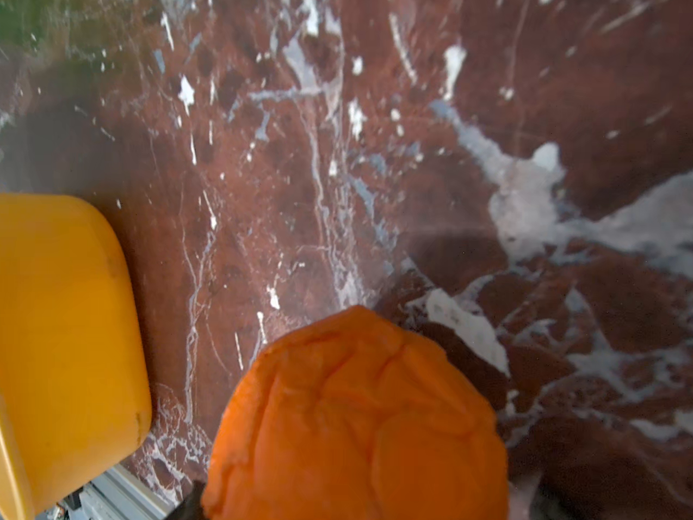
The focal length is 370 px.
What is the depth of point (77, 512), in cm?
35.7
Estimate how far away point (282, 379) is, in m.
0.08
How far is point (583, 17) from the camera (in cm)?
7.1
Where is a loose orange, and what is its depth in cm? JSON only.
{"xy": [357, 458], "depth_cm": 7.2}
